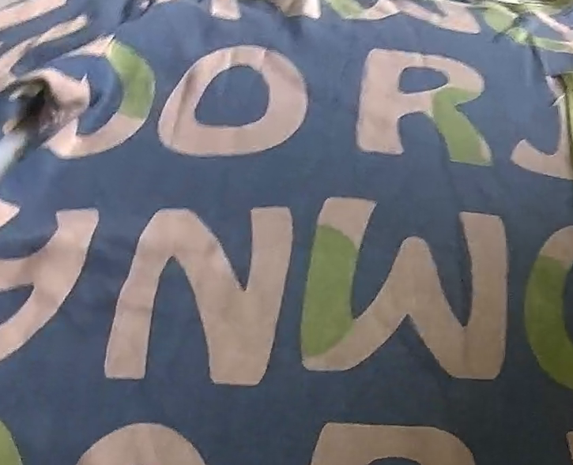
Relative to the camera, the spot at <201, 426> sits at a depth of 18.0 cm.
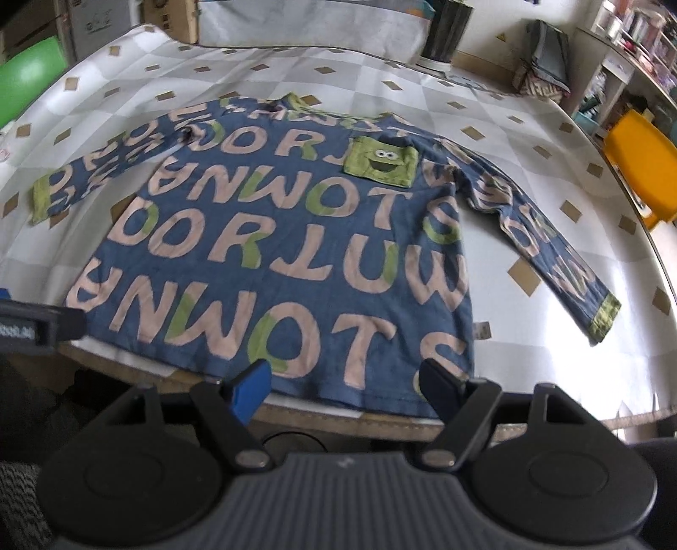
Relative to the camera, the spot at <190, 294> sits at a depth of 28.1 cm.
